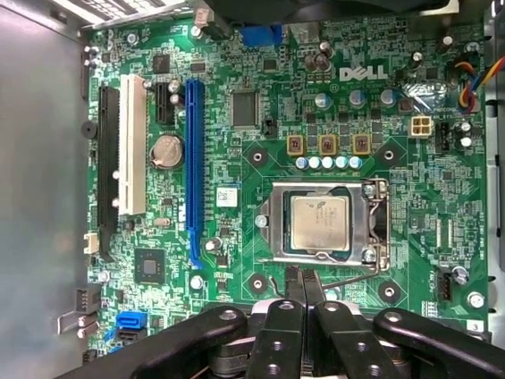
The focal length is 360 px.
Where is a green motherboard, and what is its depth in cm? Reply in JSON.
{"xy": [313, 139], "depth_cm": 20.4}
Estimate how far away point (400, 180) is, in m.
0.194
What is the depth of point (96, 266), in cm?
23.6
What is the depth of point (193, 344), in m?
0.094
